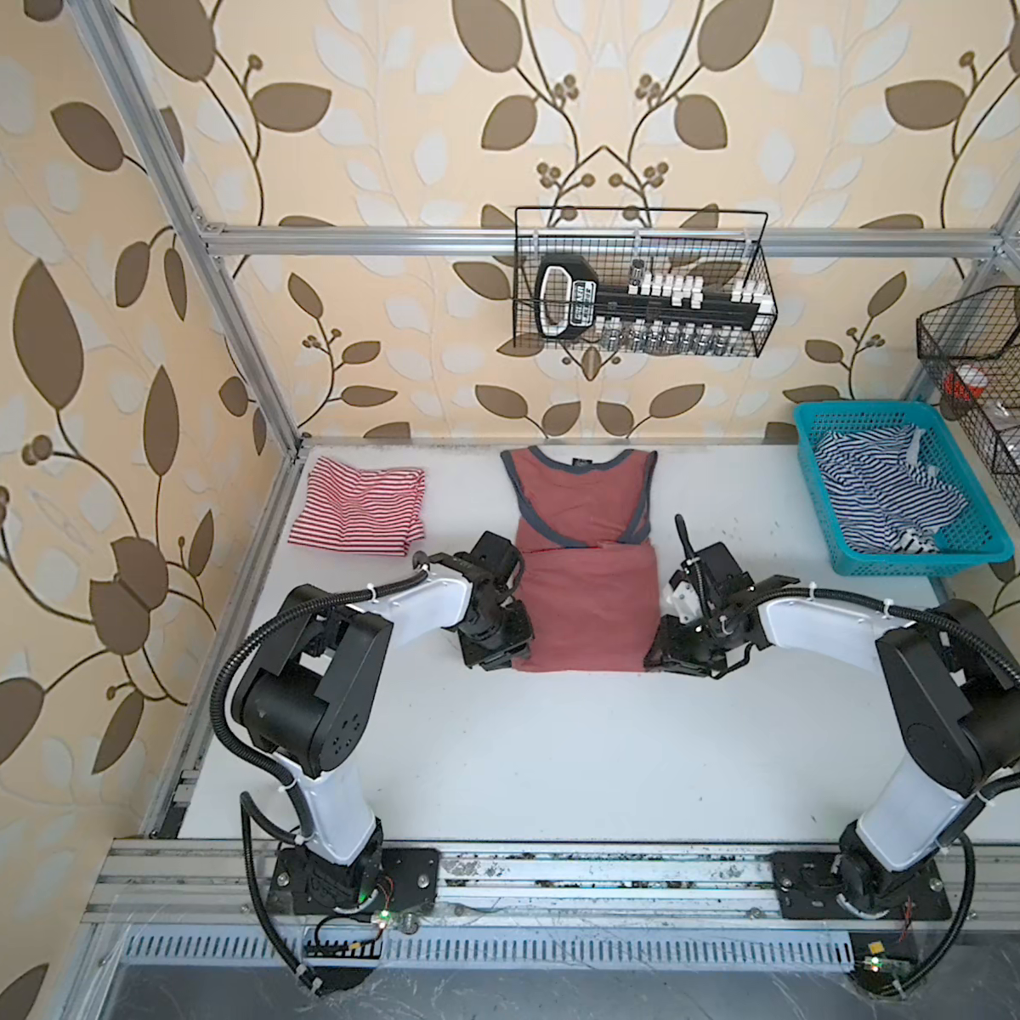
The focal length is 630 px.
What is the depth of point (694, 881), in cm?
76.2
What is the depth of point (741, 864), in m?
0.773
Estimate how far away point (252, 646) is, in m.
0.457
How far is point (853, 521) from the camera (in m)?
1.082
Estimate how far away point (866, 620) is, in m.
0.561
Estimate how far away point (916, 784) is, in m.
0.556
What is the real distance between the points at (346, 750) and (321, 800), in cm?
8.8
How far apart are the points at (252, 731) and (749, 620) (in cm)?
50.7
